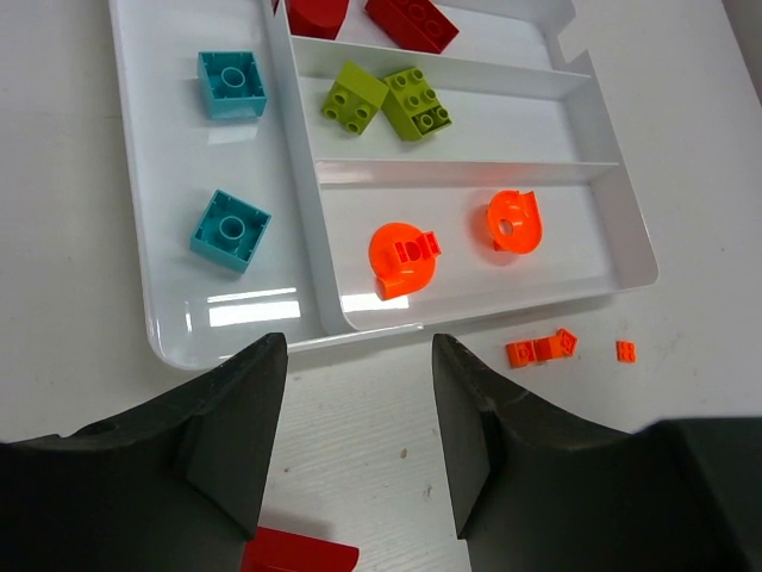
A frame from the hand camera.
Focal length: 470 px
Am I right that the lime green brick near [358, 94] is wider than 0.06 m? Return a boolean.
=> False
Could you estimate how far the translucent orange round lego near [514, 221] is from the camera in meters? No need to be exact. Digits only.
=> 0.33
